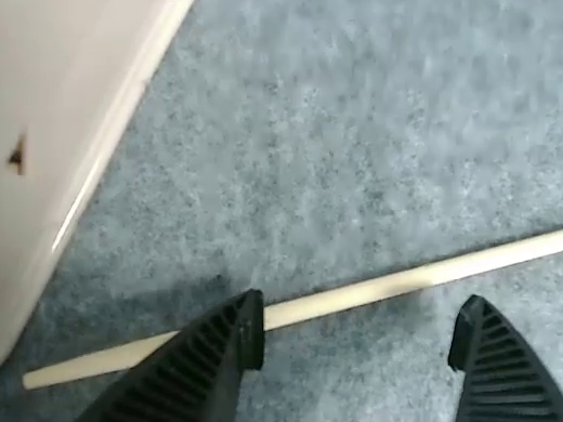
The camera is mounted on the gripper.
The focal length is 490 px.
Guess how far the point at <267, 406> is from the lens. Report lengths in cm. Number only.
12.5
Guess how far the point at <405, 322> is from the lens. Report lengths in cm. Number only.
13.0
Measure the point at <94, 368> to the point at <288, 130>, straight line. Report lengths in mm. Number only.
80
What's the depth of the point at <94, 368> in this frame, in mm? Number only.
123
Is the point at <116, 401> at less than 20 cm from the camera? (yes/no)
Yes
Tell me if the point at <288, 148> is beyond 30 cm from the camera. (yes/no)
No
